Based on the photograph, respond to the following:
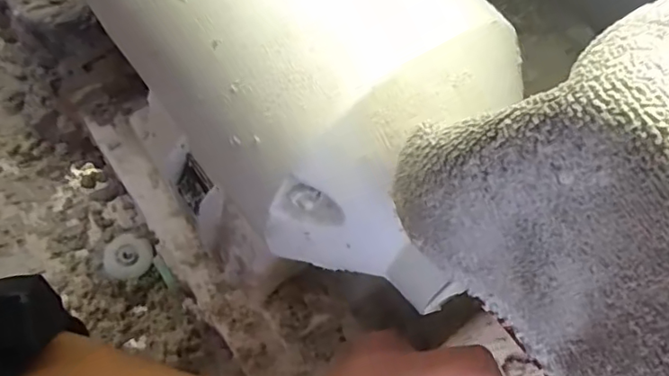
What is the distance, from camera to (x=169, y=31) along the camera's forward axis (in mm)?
209

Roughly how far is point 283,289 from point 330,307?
2.8 cm

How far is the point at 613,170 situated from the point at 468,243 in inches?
1.81

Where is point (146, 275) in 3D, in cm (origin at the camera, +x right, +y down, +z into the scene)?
(-13.0, 6.1, 39.1)

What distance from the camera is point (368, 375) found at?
8.46 inches

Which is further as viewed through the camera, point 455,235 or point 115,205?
point 115,205

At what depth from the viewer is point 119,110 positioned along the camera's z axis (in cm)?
38.7

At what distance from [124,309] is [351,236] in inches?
9.73

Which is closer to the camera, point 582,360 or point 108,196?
point 582,360

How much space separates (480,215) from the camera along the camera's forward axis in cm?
13.0

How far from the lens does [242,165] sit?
7.75 inches

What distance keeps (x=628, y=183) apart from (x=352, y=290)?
0.720ft

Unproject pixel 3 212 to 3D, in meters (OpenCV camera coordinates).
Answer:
(-0.246, 0.018, 0.420)

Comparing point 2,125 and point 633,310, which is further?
point 2,125

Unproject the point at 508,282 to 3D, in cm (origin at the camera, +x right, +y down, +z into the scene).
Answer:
(4.4, 2.4, 14.4)

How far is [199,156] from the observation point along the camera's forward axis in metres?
0.299

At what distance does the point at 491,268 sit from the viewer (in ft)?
0.469

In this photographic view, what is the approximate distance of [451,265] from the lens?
147mm

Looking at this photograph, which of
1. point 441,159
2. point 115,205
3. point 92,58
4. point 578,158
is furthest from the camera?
point 115,205

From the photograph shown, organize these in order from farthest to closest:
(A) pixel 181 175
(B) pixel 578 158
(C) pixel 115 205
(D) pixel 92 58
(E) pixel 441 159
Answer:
1. (C) pixel 115 205
2. (D) pixel 92 58
3. (A) pixel 181 175
4. (E) pixel 441 159
5. (B) pixel 578 158

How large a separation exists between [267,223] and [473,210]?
0.297 ft

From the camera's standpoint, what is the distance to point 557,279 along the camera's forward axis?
0.423 feet

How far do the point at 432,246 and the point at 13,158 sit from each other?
0.398 metres
